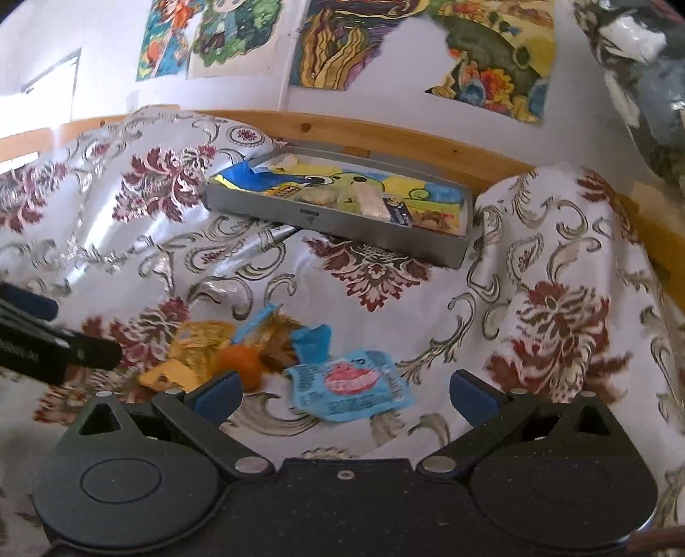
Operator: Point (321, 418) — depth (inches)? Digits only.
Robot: 8.4
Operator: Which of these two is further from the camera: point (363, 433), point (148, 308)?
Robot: point (148, 308)
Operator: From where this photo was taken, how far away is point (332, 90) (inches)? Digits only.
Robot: 22.7
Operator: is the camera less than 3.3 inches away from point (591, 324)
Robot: no
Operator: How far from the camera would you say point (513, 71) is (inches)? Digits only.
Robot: 17.9
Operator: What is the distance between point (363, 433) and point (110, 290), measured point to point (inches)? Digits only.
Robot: 12.0
